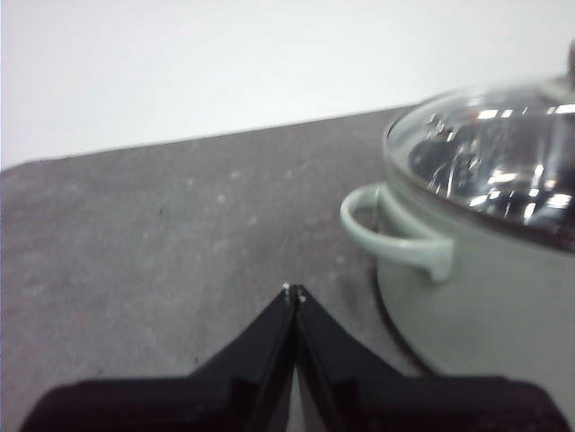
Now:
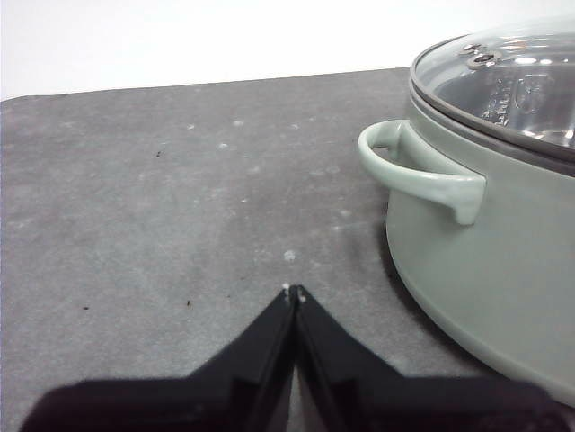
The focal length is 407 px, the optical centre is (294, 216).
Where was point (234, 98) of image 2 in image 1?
[230, 150]
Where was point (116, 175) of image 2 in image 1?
[122, 235]
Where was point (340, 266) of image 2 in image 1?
[338, 314]
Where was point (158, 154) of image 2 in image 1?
[161, 211]
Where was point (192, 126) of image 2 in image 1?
[192, 181]
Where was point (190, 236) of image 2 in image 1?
[195, 292]
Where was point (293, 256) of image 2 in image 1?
hidden
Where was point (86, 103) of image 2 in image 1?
[90, 164]
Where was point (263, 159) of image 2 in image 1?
[260, 210]
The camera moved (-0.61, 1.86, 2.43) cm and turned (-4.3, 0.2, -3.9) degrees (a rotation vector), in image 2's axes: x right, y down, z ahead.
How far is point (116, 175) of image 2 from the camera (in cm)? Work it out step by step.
Match in image 1: (122, 235)
Lens distortion: small
With the camera's turn undone = (122, 235) rotated by (4.3, -0.2, 3.9) degrees = (120, 193)
Shift in y = 193 - 175 = 18 px
Pixels from centre = 193 - 216 = -23 px
Depth = (focal length * move down - pixels from centre * move ahead) / shift = (407 * 1.86 - (-23) * 2.43) / 18 = (757.02 - (-55.89)) / 18 = 812.91 / 18 = 45.2 cm
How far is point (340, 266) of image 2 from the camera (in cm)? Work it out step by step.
Match in image 1: (338, 314)
Lens distortion: small
With the camera's turn undone = (338, 314) rotated by (4.3, -0.2, 3.9) degrees = (330, 285)
Shift in y = 285 - 266 = 19 px
Pixels from centre = 285 - 216 = 69 px
Depth = (focal length * move down - pixels from centre * move ahead) / shift = (407 * 1.86 - 69 * 2.43) / 19 = (757.02 - 167.67) / 19 = 589.35 / 19 = 31.0 cm
